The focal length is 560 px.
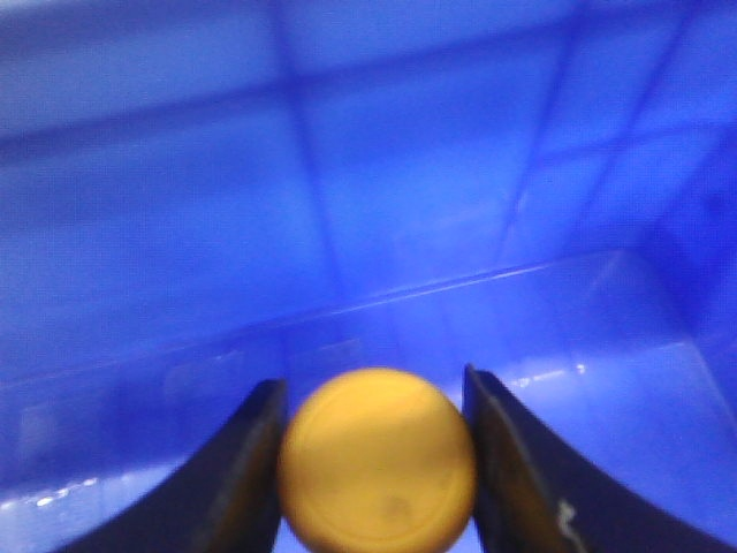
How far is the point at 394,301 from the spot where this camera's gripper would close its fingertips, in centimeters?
11.6

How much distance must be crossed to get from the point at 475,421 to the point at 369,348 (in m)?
0.123

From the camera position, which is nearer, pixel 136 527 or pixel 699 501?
pixel 136 527

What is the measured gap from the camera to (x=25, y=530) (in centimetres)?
20.2

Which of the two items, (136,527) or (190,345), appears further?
(190,345)

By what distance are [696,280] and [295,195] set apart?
0.149m

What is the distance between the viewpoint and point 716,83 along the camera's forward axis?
0.507 ft

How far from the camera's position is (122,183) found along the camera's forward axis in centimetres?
14.0

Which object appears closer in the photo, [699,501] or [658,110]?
[658,110]

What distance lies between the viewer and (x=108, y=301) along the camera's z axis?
186mm

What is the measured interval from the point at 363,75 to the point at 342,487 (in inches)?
3.36

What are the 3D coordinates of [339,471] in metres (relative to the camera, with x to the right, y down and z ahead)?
(-0.006, 0.035, 0.097)

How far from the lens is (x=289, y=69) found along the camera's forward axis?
121 millimetres

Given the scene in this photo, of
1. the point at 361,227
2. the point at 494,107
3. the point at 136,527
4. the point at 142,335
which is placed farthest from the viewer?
the point at 142,335

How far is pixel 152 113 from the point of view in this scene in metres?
0.123

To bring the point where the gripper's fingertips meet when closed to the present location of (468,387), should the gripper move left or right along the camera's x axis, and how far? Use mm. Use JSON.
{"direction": "right", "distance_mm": 18}

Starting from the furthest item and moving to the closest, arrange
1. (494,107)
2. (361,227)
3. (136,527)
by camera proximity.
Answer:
(361,227) > (494,107) > (136,527)

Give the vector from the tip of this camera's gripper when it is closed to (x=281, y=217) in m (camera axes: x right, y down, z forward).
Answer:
(-0.027, -0.046, 0.048)

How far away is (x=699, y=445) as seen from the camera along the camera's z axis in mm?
203

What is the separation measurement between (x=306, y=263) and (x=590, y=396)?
0.387 ft

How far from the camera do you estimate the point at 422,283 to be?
8.78 inches

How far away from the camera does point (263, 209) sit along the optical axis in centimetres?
16.0

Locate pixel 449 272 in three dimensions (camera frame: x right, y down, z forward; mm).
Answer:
(30, 3, 220)

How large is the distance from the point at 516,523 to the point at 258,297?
140 mm

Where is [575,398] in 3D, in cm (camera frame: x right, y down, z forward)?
(7.6, 5.0, 21.4)

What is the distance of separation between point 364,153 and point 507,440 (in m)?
0.086

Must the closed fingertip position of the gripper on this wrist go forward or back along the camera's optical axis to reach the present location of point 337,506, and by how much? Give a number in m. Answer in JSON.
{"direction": "back", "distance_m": 0.024}
